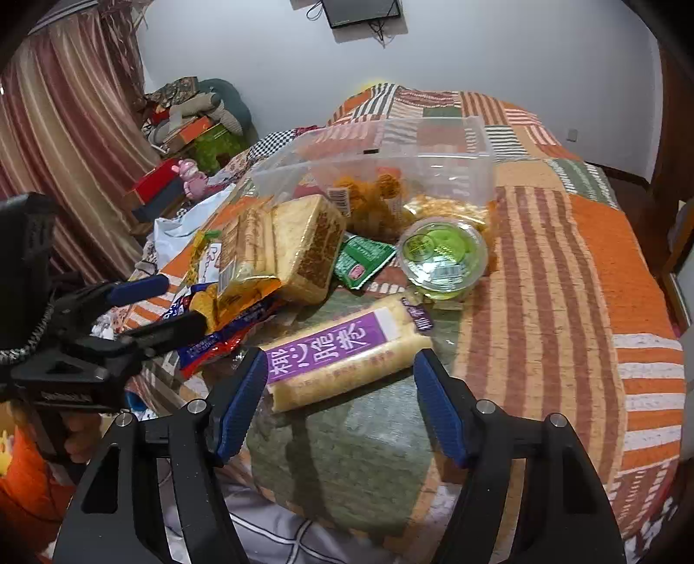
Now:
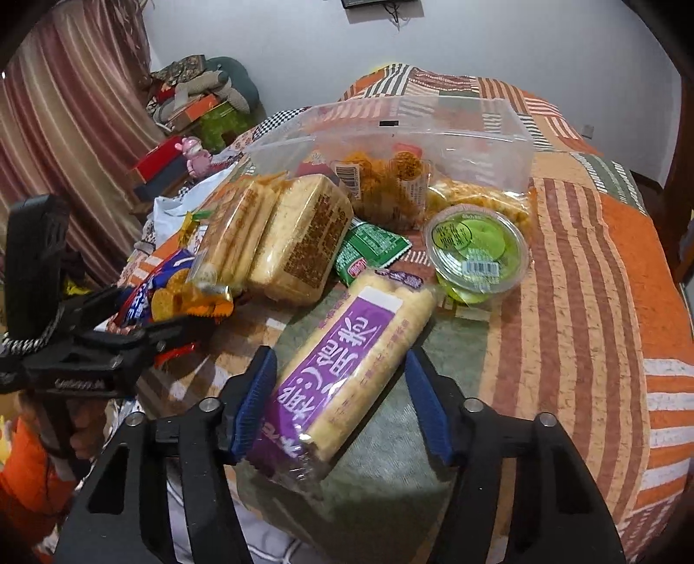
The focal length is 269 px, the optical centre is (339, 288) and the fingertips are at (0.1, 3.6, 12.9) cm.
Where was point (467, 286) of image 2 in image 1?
[434, 288]
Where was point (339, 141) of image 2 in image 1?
[330, 166]
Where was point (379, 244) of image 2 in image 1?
[370, 252]
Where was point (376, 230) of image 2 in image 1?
[366, 241]
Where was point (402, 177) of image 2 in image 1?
[384, 196]
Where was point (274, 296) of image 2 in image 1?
[289, 297]
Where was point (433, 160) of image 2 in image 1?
[411, 179]
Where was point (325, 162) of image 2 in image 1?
[319, 185]
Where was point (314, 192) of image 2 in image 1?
[315, 209]
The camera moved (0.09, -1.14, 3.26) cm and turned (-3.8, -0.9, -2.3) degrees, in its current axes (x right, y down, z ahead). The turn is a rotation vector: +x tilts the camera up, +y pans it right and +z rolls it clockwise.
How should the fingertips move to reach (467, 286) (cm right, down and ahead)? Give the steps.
In image 1: (434, 288)
Lens distortion: too large to triangulate
Estimated depth ≈ 11.3 cm
Right of the camera ≈ 5.9 cm
Down from the camera ≈ -0.1 cm
Offset = (right, down, depth) - fingertips = (5.9, -0.1, 11.3) - (0.1, 3.6, 12.9) = (5.8, -3.7, -1.6) cm
Between the fingers? no
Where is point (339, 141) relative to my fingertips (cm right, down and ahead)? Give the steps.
In image 1: (330, 166)
Lens distortion: too large to triangulate
Estimated depth ≈ 18.4 cm
Right of the camera ≈ 0.1 cm
Down from the camera ≈ -11.3 cm
Offset = (right, down, depth) - fingertips = (0.1, -11.3, 18.4) - (0.1, 3.6, 12.9) = (0.0, -14.9, 5.5) cm
Between the fingers? no
